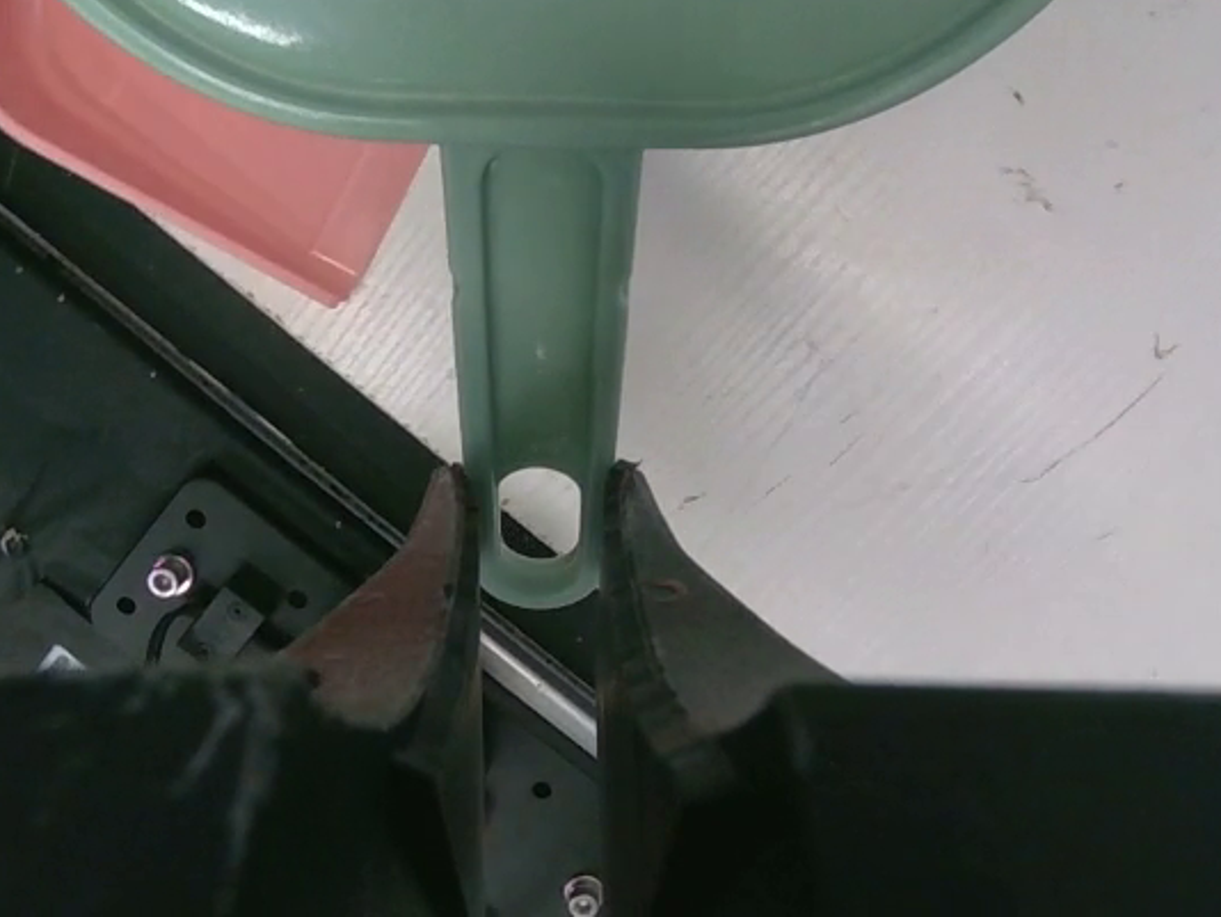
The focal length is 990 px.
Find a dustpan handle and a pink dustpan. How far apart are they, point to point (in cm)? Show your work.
Dustpan handle: at (538, 202), depth ≈ 11.5 cm
Pink dustpan: at (289, 195), depth ≈ 27.9 cm
Gap in the image plane ≈ 8.0 cm
Depth gap = 27.9 − 11.5 = 16.4 cm
Distance = √(gap in the image plane² + depth gap²) = √(8.0² + 16.4²) = 18.2 cm
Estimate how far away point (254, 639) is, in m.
0.317
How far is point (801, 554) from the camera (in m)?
0.297
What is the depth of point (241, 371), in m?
0.303
